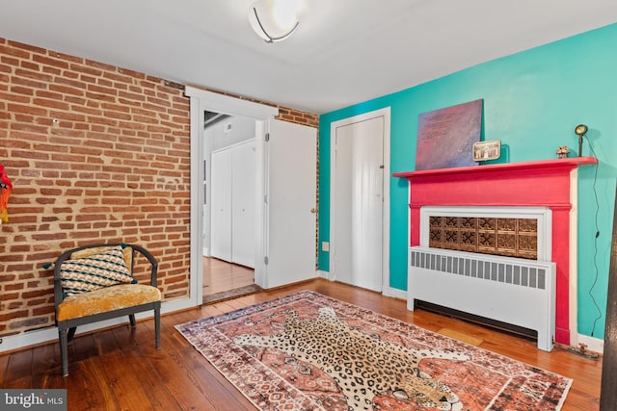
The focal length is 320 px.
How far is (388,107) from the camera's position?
147 inches

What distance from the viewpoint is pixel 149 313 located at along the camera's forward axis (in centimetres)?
310

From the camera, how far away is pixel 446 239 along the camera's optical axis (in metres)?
3.16

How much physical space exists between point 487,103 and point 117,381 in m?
3.67

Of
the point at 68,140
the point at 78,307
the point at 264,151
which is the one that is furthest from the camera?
the point at 264,151

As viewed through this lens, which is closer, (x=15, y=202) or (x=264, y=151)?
(x=15, y=202)

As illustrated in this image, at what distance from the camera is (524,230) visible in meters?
2.67

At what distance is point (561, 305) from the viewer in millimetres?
2473

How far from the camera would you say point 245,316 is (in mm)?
3068

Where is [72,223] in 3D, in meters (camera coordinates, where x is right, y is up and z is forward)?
(-2.00, -0.16, 2.69)

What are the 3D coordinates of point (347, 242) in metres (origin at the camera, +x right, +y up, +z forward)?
(0.53, -0.49, 4.28)

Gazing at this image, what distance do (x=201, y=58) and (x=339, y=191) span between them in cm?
237

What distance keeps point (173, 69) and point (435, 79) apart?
8.53 ft

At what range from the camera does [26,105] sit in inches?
98.3

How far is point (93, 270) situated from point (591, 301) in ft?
12.5

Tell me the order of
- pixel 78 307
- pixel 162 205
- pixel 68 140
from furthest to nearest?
pixel 162 205 > pixel 68 140 > pixel 78 307

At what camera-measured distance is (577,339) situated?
2441mm

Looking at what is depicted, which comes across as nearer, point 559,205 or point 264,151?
point 559,205

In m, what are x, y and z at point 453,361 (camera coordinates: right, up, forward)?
(1.02, -1.10, 2.24)

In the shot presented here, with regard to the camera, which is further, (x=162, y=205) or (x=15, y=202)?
(x=162, y=205)

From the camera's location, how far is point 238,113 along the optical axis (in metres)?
3.73

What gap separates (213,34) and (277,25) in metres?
0.66

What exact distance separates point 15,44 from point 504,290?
4.34 metres
